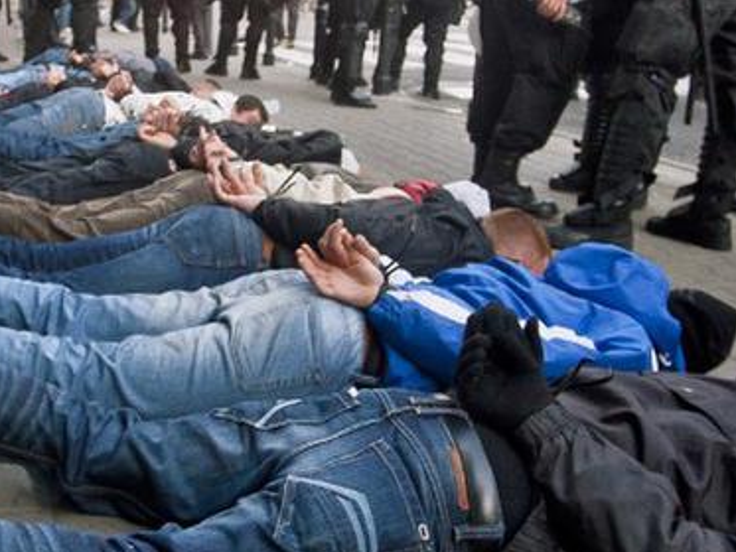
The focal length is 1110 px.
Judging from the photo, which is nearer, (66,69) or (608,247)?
(608,247)

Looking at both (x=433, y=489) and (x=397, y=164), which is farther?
(x=397, y=164)

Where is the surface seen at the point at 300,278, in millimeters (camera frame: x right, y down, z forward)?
(-172, 6, 2819)

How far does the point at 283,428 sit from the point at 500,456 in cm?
39

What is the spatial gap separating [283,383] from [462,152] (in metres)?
5.38

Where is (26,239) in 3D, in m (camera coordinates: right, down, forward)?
(-1.04, -0.11, 3.34)

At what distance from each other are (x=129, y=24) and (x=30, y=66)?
577 inches

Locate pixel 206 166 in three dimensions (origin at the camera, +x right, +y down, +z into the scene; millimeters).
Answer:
(-559, -379, 3792)

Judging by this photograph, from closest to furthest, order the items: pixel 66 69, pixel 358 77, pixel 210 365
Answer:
pixel 210 365, pixel 66 69, pixel 358 77

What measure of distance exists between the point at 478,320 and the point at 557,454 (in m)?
0.29

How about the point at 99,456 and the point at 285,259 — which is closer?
the point at 99,456

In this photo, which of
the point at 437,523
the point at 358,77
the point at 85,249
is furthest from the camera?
the point at 358,77

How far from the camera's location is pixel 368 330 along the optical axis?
2.56m

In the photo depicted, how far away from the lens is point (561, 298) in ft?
8.74

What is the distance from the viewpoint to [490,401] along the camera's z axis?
1.90 metres

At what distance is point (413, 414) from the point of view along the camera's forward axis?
6.26 feet

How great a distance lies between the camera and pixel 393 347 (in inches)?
99.0

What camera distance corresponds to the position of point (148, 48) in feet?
36.6

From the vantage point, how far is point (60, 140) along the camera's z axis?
447cm

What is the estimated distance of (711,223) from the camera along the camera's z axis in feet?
16.4

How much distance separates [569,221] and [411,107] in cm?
606

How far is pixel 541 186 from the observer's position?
6.67 metres

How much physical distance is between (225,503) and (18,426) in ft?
1.36
